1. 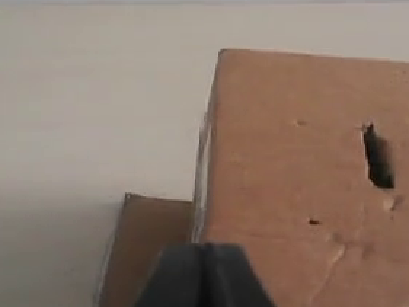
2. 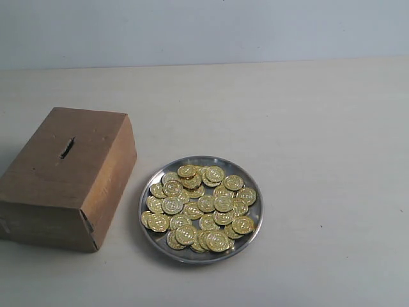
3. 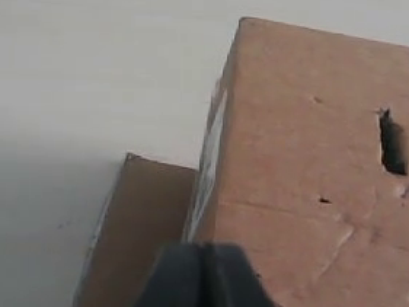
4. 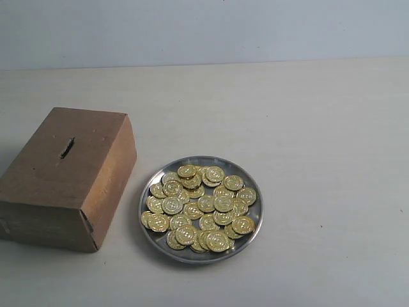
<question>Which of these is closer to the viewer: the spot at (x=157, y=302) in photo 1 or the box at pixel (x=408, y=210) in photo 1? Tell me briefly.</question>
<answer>The spot at (x=157, y=302) in photo 1, it seems.</answer>
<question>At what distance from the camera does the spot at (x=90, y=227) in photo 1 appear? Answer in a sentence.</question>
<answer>I'd say 414 millimeters.</answer>
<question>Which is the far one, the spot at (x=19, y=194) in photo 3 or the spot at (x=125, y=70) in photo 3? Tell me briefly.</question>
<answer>the spot at (x=125, y=70) in photo 3</answer>
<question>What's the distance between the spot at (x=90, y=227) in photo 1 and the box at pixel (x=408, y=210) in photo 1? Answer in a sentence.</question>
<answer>It comes to 203 millimeters.</answer>
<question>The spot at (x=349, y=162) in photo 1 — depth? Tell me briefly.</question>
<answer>Around 293 millimeters.</answer>
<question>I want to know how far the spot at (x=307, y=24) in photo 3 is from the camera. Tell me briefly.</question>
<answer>610 millimeters, roughly.</answer>
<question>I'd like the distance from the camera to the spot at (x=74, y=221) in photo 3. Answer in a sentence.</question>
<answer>The spot at (x=74, y=221) in photo 3 sits about 385 millimeters away.</answer>
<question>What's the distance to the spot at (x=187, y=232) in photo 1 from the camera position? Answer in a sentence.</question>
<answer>That's 406 millimeters.</answer>
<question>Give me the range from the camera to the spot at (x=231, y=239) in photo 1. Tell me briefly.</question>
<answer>250 millimeters, roughly.</answer>
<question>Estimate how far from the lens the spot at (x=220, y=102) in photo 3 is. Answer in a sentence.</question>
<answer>The camera is 330 millimeters from the spot at (x=220, y=102) in photo 3.</answer>
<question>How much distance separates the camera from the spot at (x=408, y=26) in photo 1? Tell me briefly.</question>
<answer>Roughly 657 millimeters.</answer>
